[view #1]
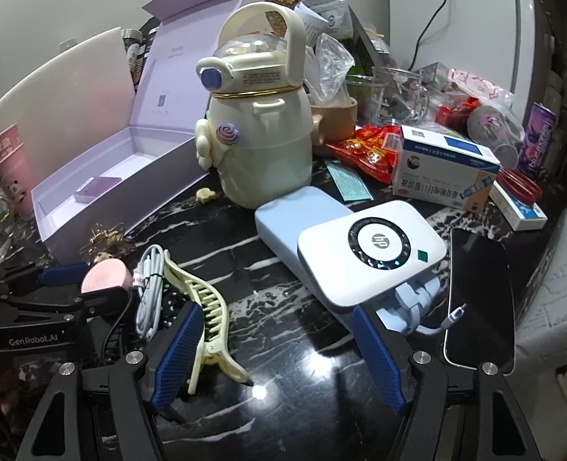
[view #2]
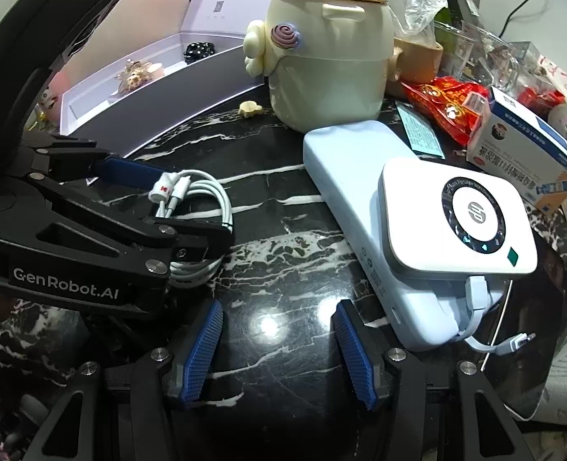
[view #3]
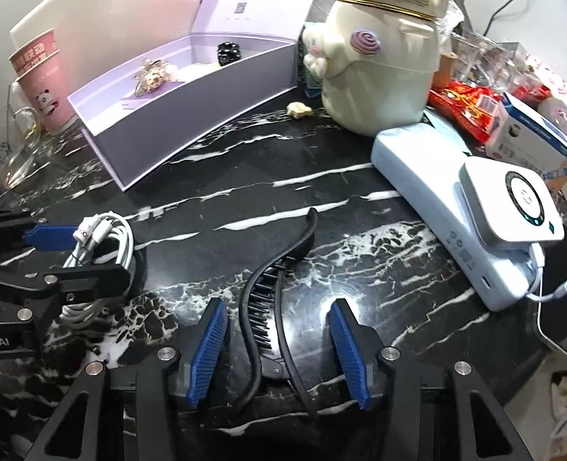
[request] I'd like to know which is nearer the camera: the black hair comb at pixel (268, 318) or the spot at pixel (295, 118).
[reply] the black hair comb at pixel (268, 318)
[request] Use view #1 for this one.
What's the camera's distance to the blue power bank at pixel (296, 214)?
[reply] roughly 0.209 metres
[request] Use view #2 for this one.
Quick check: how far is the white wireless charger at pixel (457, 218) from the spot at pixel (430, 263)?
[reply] roughly 0.028 metres
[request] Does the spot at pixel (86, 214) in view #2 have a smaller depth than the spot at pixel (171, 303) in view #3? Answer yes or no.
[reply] yes
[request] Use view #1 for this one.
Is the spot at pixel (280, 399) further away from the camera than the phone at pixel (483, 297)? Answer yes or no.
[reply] no
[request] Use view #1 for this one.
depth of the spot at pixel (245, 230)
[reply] roughly 0.242 metres
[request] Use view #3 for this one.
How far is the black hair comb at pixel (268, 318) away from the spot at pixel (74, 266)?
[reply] roughly 0.132 metres
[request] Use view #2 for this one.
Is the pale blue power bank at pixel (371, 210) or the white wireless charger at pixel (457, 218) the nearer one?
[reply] the white wireless charger
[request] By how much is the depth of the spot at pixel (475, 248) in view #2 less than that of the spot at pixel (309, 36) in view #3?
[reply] 0.068 metres
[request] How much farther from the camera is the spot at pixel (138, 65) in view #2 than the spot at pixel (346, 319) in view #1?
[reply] 0.095 metres
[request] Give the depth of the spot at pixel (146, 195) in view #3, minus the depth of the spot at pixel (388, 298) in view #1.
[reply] 0.033 metres
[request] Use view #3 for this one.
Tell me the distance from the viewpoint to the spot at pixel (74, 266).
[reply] roughly 0.126 metres
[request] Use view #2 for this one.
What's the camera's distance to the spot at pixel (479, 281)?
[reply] roughly 0.087 metres
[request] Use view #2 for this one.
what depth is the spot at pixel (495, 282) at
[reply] roughly 0.093 metres
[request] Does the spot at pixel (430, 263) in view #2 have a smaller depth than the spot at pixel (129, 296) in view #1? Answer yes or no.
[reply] yes
